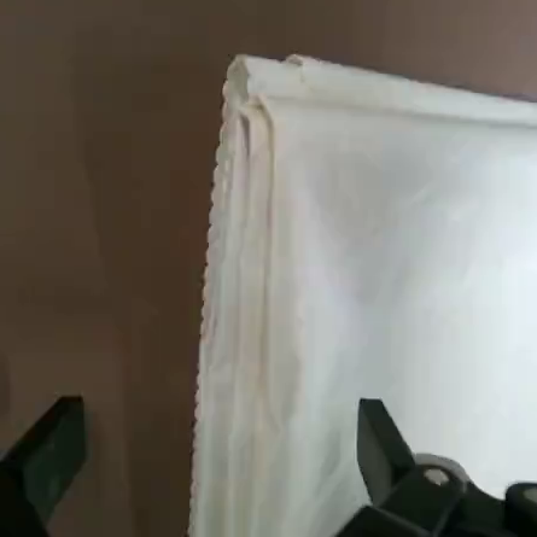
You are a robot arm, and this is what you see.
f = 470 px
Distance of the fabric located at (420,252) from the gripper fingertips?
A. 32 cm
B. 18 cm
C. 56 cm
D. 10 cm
D.
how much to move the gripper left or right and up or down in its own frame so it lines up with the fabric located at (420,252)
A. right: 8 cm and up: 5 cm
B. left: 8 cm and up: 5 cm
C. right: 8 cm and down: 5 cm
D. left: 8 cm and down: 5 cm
A.
